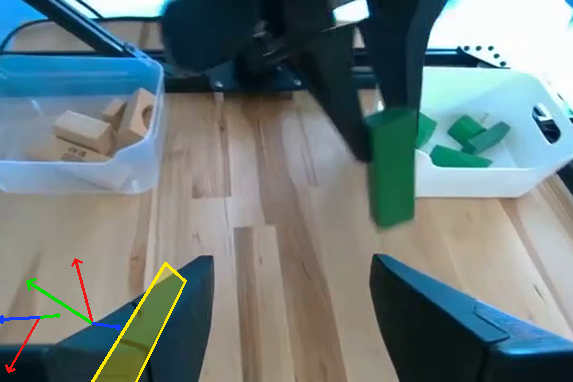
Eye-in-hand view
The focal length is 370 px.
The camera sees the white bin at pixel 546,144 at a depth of 42cm.
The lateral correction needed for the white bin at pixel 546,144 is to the right.
